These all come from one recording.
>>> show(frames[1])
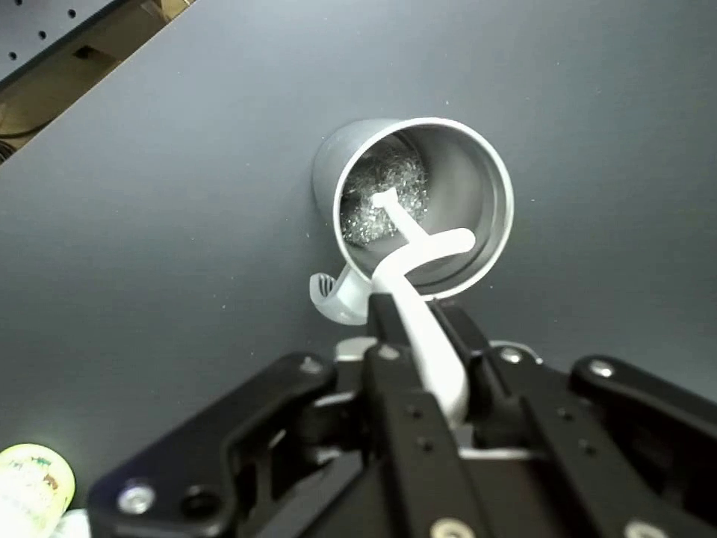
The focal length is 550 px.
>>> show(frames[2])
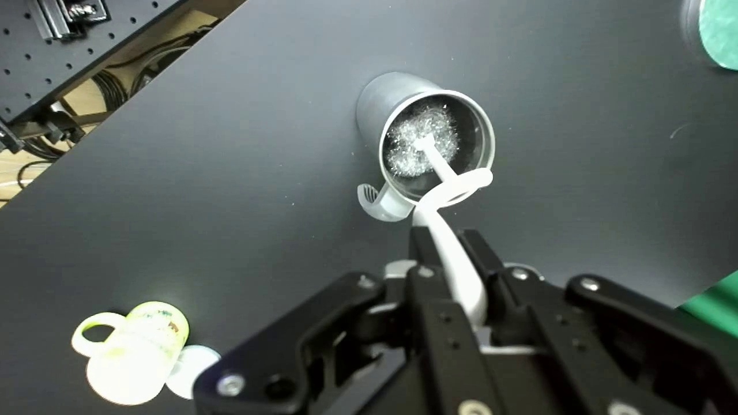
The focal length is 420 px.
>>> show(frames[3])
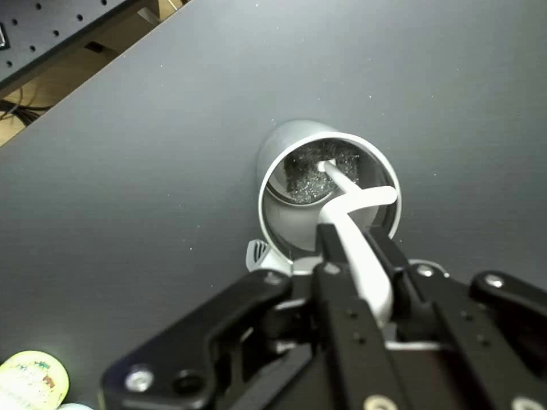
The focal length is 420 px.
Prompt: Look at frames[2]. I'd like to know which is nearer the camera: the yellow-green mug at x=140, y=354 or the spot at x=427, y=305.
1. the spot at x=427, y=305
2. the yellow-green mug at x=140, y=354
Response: 1. the spot at x=427, y=305

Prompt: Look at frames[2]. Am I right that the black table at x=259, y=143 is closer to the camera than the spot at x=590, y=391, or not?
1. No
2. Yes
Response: 1. No

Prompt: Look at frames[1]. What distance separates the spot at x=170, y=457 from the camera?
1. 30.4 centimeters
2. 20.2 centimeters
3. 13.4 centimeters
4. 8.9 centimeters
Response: 4. 8.9 centimeters

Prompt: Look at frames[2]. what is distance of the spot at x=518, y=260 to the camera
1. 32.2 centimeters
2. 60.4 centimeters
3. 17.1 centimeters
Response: 2. 60.4 centimeters

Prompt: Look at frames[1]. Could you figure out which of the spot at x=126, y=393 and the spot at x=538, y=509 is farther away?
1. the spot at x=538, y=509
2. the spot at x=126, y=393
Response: 2. the spot at x=126, y=393

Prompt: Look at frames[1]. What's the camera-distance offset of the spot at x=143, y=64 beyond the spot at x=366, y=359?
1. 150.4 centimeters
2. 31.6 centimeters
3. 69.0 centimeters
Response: 2. 31.6 centimeters

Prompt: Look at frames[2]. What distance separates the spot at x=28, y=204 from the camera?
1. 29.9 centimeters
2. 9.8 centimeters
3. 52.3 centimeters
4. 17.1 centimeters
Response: 3. 52.3 centimeters

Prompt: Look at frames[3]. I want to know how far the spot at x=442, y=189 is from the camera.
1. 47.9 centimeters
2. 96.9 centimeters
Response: 1. 47.9 centimeters

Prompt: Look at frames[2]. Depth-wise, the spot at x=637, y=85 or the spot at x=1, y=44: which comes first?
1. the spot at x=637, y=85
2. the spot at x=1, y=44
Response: 2. the spot at x=1, y=44

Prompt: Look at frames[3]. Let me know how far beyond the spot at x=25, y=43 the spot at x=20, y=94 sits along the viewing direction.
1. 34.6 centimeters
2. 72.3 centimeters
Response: 2. 72.3 centimeters

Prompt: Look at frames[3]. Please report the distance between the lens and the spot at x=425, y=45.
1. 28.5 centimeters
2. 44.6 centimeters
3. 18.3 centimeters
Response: 2. 44.6 centimeters

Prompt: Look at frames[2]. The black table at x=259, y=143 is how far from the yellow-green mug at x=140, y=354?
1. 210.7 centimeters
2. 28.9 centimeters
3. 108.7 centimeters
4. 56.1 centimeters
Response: 2. 28.9 centimeters

